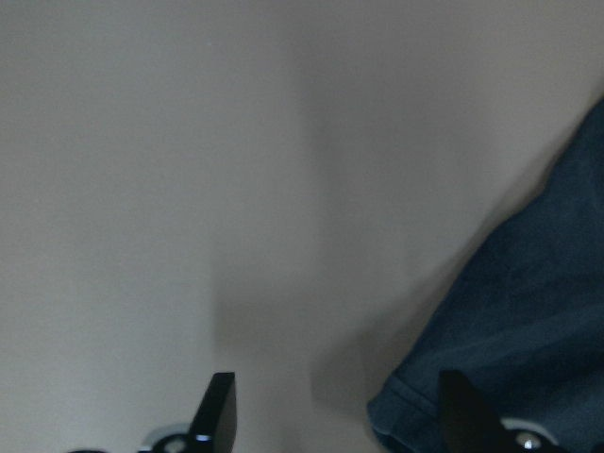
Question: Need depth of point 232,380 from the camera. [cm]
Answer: Around 14.6 cm.

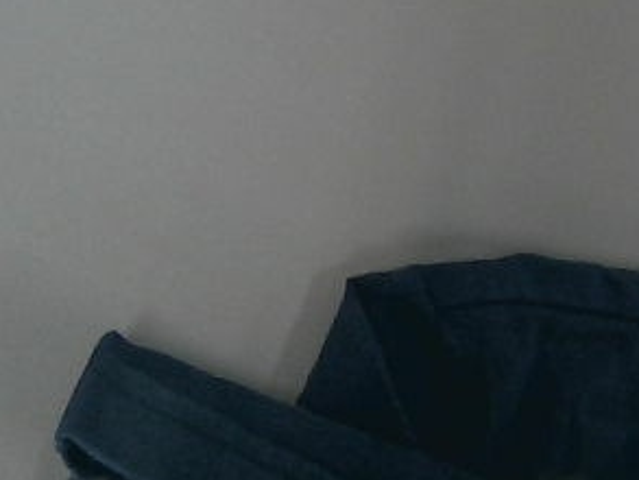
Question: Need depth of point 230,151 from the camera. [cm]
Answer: Around 28.0 cm.

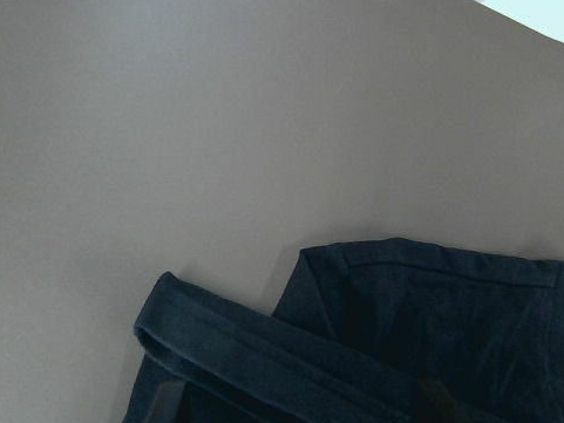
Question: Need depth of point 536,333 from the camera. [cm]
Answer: Around 29.9 cm.

